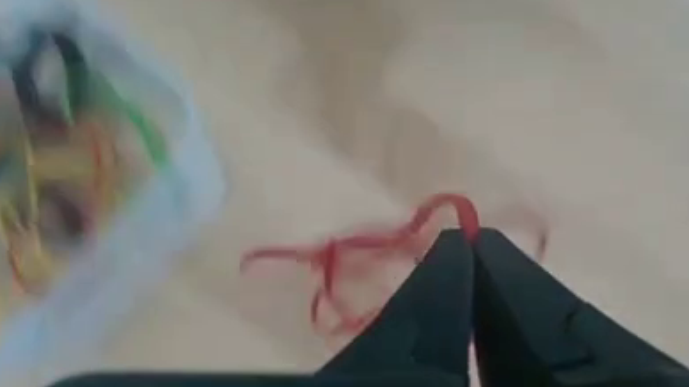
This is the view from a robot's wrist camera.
Can you tell how far point (x=419, y=167) is from the camera, in meters? A rough figure will do.

0.30 meters

I need to know if point (x=102, y=308) is closer than 0.2 meters to the camera.

nope

For this photo, is point (x=650, y=352) or point (x=338, y=240) closer to the camera?

point (x=650, y=352)

Checking: how far is point (x=107, y=105) from point (x=64, y=300), in meters? A rough figure will do.

0.10 meters

Distance from camera to point (x=107, y=105): does it exceed 0.17 meters?

yep

Where along the depth axis is point (x=624, y=132), counting from the camera, in meters? A rough figure will do.

0.29 meters

